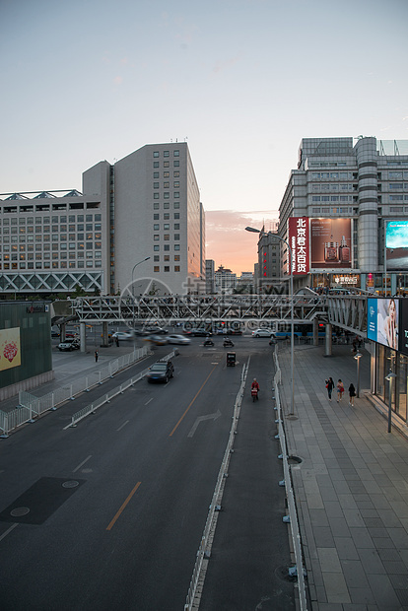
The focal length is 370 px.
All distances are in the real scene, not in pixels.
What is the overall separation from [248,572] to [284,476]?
494 cm

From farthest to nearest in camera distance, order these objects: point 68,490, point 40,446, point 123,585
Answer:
1. point 40,446
2. point 68,490
3. point 123,585

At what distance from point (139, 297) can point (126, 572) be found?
40.7 m

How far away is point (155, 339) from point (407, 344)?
44305 millimetres

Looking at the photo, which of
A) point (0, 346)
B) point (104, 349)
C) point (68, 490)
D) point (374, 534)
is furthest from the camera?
point (104, 349)

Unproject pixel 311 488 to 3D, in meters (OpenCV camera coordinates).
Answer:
(3.80, 6.44, 13.07)

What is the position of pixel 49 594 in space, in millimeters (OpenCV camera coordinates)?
(-3495, 6555, 8406)

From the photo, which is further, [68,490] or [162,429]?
[162,429]

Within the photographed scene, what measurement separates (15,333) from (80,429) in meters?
11.1

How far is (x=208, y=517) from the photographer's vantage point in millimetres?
10633

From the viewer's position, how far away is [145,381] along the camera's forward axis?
31.2 m

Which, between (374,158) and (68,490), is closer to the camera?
(68,490)

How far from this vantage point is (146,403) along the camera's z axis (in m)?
24.7

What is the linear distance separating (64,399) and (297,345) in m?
36.9

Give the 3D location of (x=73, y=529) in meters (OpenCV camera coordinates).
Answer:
(-3.83, 6.58, 10.88)

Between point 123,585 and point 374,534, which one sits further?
point 374,534

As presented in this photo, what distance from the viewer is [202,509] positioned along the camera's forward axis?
1192 cm

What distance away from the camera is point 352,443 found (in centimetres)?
1716

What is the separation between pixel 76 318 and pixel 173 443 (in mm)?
39127

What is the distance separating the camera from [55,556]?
9695 millimetres

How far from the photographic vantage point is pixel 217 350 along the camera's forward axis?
5050 cm

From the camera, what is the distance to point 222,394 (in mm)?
26750

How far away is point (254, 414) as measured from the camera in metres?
22.1
